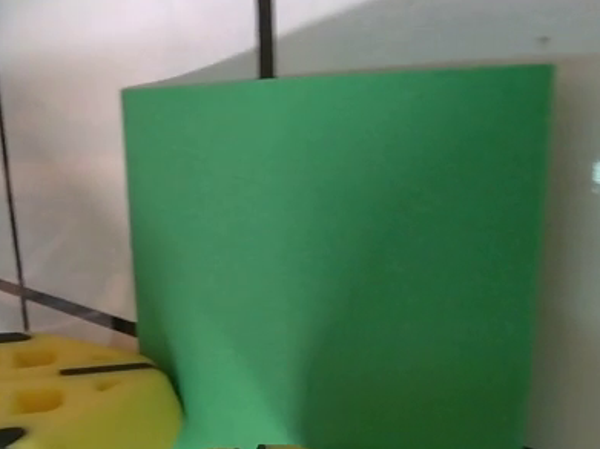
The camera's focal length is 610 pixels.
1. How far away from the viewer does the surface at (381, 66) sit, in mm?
93 mm
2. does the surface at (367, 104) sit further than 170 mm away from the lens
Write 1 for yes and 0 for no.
0
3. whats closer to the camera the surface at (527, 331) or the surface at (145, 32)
the surface at (527, 331)
